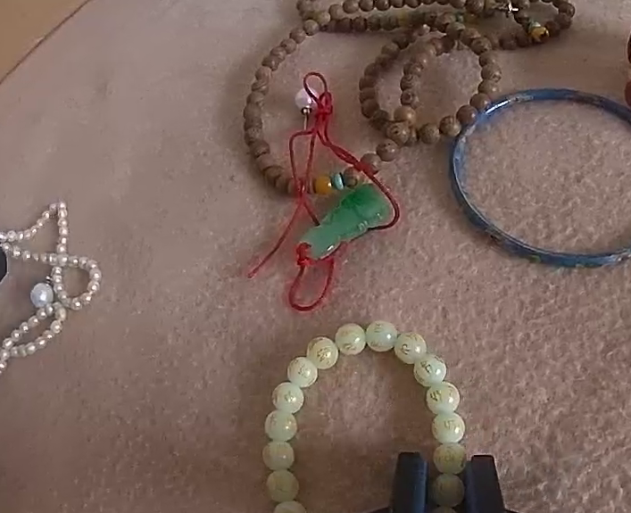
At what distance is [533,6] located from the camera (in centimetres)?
19.4

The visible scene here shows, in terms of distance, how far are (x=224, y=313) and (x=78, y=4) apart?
0.288 meters

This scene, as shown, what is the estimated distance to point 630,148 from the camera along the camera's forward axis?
0.492 ft

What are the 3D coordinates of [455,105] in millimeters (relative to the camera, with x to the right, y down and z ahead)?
(45, -52, 176)

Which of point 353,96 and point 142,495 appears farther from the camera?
point 353,96

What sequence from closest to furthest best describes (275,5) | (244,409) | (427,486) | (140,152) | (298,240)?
(427,486) → (244,409) → (298,240) → (140,152) → (275,5)

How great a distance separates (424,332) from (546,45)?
0.414ft

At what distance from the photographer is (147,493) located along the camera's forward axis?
0.135 meters

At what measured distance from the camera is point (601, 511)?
10.1cm

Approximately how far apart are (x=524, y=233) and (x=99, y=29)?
0.275 meters

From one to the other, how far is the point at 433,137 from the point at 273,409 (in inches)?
3.71

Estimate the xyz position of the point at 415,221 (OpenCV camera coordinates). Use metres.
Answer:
(0.028, -0.010, 0.156)

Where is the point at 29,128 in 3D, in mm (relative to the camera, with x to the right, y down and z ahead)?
(-151, -69, 254)

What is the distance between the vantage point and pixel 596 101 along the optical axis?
162mm

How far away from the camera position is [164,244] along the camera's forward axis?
17.9 centimetres

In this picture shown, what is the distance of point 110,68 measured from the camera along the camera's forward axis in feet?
0.849

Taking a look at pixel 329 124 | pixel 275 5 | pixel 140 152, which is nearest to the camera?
pixel 329 124

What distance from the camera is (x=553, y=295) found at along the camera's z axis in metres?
0.133

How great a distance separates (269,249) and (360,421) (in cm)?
6.1

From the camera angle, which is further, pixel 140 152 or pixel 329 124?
pixel 140 152

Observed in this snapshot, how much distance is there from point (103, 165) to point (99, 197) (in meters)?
0.017

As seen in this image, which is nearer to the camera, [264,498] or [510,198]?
[264,498]

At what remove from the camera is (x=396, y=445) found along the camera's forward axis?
124mm
